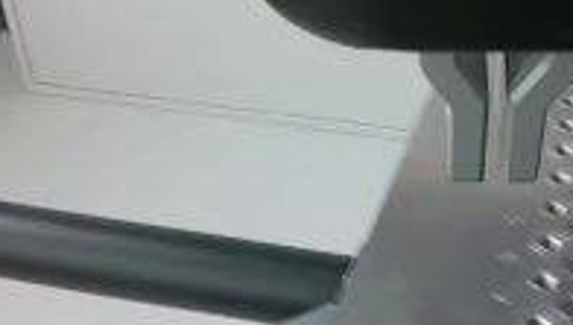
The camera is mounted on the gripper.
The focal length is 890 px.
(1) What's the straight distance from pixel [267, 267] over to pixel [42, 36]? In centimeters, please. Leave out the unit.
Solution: 150.1
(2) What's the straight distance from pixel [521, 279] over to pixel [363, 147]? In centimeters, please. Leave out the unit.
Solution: 130.9
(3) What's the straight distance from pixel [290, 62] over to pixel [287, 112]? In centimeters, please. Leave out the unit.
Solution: 10.6
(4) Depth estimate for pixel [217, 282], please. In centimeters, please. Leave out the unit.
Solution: 34.5
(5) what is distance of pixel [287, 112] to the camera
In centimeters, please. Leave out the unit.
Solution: 165.1
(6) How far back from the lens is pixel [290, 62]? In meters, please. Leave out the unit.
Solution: 1.589
